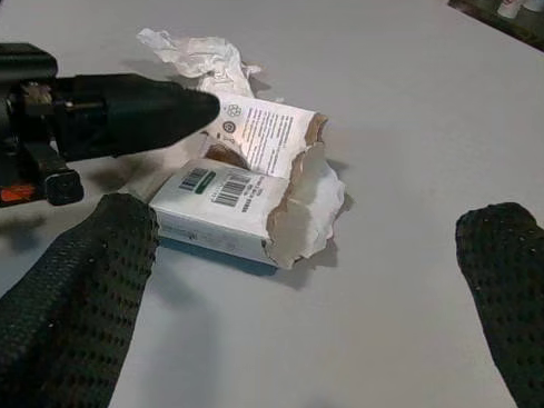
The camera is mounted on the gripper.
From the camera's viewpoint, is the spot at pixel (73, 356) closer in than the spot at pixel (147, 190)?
yes

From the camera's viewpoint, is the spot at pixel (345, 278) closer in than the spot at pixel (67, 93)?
no

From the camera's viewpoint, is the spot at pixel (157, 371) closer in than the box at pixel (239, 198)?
yes

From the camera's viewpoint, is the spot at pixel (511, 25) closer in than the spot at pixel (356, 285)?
no

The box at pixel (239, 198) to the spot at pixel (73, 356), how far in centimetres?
Estimated: 17.6 cm.

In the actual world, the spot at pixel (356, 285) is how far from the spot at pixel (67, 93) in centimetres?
approx 15.8 cm

